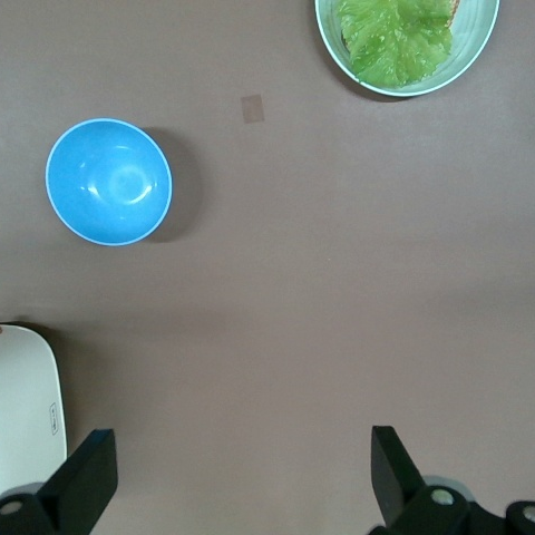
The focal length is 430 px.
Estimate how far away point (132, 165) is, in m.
0.499
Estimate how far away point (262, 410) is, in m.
0.590
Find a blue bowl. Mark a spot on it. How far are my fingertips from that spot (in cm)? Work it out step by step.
Where the fingertips would meet: pixel (246, 435), depth ≈ 16.4 cm
Blue bowl: pixel (109, 186), depth ≈ 50.4 cm
Forward = object depth - fingertip depth = 50.4 - 16.4 = 34.0 cm
Right of the fingertips ≈ -18.1 cm
Down from the fingertips ≈ -16.2 cm
Total distance = sqrt(forward^2 + right^2 + down^2) = sqrt(34.0^2 + (-18.1)^2 + (-16.2)^2) = 41.8 cm
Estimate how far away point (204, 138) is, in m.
0.505
